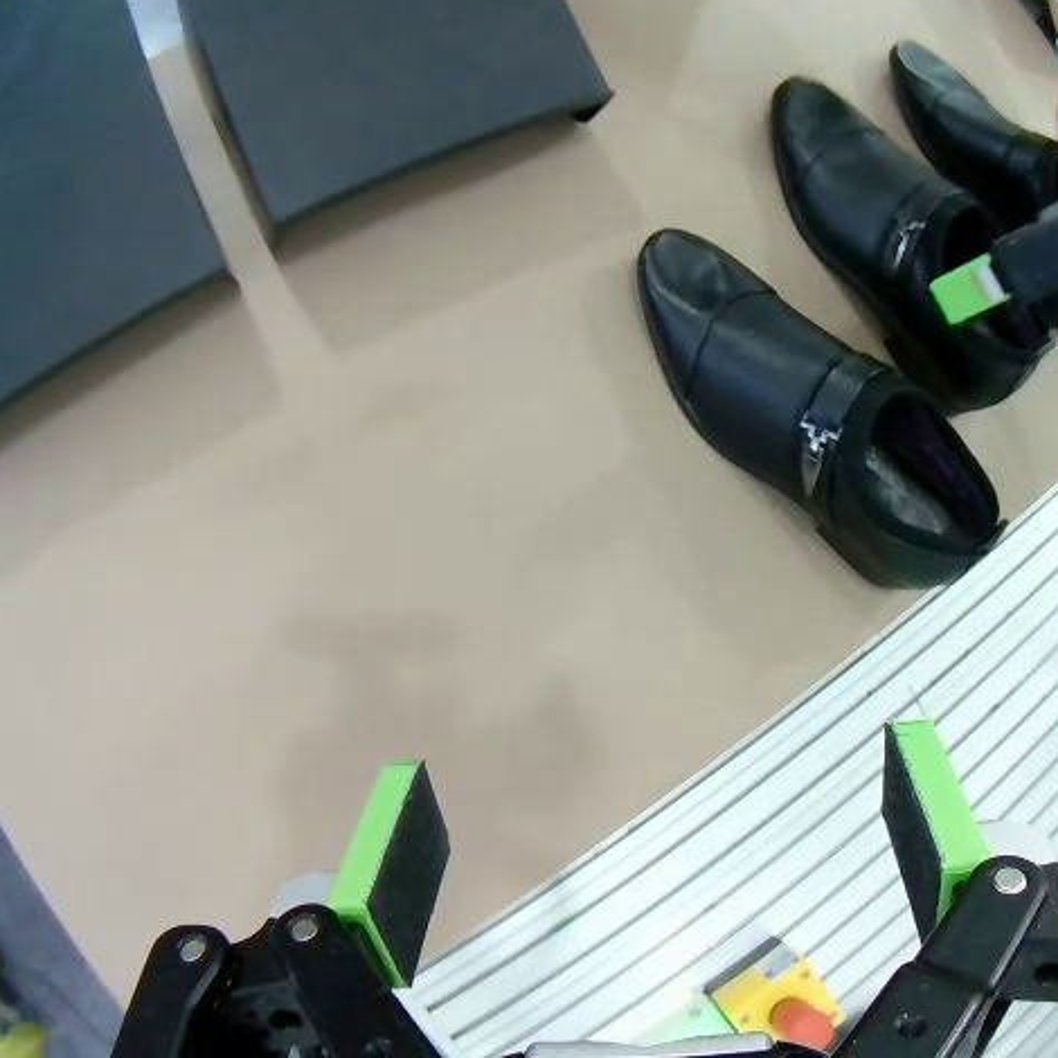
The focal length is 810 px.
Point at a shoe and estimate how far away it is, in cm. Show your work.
Location: (788, 404)
Opposite edges: (638, 266), (978, 557)
Apparent size = √((978 - 638)² + (557 - 266)²) = 448 px
Actual size ≈ 26.3 cm
Distance = focal length · actual size / apparent size = 810 · 26.3 / 448 = 47.6 cm
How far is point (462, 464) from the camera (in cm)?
45.0
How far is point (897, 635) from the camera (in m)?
0.67
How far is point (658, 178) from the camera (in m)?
0.51
